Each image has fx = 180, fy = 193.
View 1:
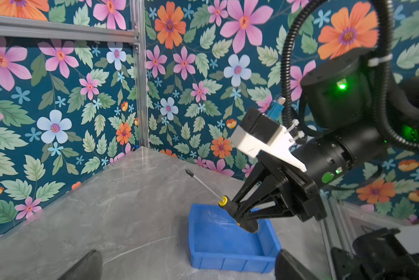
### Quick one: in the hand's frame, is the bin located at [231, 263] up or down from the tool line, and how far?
Roughly 271 mm down.

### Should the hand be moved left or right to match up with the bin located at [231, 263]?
I'm going with right.

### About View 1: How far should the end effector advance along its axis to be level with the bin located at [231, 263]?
It's 182 mm.

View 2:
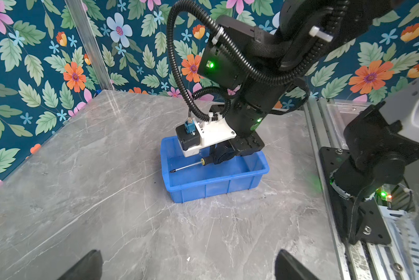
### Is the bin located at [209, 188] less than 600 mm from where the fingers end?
yes

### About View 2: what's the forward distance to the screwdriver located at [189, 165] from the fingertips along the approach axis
The screwdriver located at [189, 165]: 303 mm.

